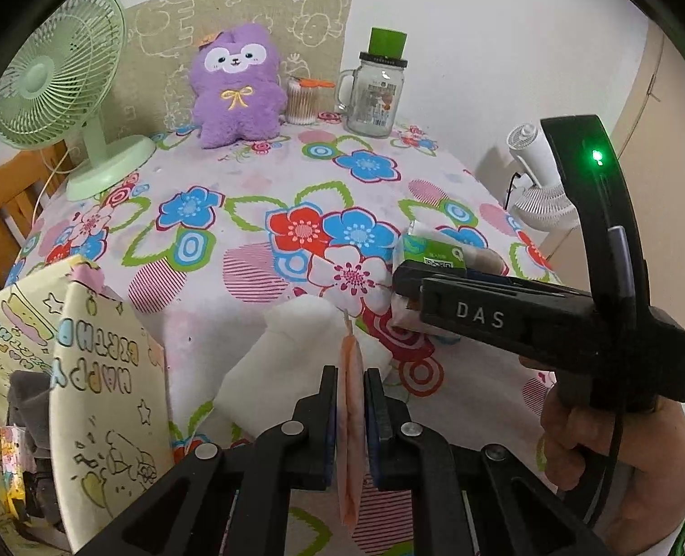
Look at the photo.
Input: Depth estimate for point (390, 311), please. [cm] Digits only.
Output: 19.9
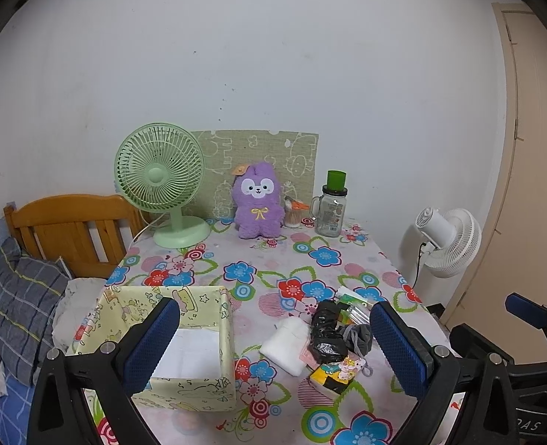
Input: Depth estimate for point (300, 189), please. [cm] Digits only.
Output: 74.0
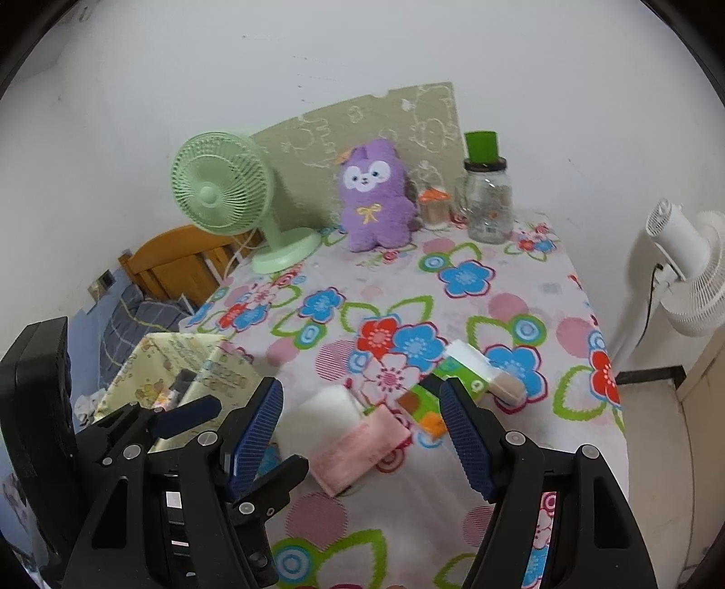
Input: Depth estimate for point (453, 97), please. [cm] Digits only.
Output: 38.8
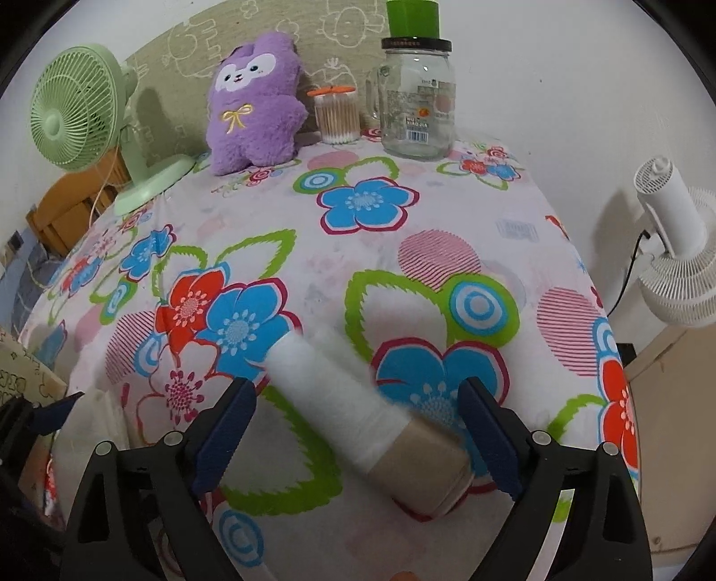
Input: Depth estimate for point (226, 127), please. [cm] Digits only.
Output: 25.5
